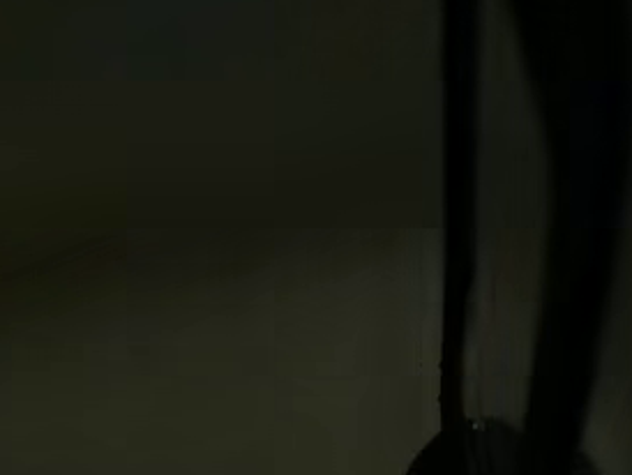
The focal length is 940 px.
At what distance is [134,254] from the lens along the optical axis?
918mm

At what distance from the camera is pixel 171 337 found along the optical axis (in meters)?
0.92

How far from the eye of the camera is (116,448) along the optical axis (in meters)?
0.90

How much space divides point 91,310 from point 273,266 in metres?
0.18

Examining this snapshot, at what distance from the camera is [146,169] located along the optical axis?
847 mm

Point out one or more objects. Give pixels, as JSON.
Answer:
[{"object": "strap", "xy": [593, 132]}]

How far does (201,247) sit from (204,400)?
0.474 ft

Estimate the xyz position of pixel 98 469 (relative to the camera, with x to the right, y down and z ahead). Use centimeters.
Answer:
(-20.4, 22.0, 90.2)

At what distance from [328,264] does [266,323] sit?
0.08 m

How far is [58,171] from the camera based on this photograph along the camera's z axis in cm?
84.4

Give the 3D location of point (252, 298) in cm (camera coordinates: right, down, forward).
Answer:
(-5.8, 6.0, 91.5)

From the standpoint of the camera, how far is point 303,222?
2.943 feet

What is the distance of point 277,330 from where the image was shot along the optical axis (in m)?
0.91

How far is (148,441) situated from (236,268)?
184mm

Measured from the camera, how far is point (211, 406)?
90.3 cm
